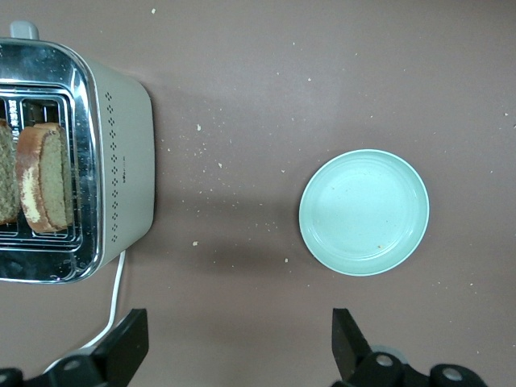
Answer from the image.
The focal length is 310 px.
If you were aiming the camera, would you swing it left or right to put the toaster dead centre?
left
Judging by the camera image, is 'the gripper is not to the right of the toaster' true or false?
false
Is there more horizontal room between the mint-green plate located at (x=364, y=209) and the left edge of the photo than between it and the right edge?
yes
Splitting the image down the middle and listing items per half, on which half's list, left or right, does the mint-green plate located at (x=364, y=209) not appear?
left
